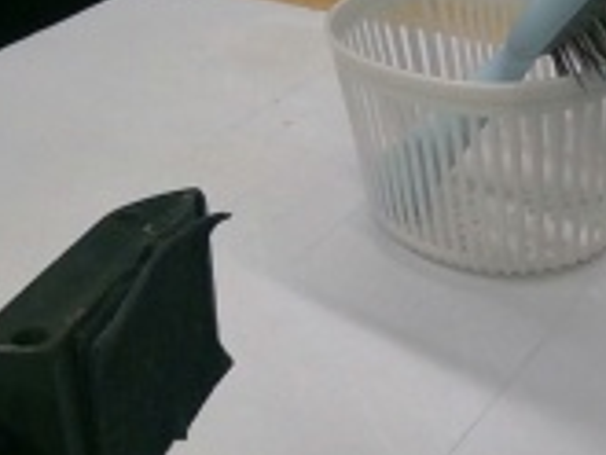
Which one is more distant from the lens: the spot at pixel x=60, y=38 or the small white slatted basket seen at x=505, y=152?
the spot at pixel x=60, y=38

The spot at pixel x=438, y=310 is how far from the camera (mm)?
about 315 mm

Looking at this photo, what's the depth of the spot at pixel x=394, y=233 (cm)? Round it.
about 35 cm

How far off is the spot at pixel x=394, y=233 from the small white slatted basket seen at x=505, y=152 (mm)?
about 84 mm

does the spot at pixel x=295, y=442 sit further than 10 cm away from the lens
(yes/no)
yes

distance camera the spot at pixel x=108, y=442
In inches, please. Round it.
about 3 in

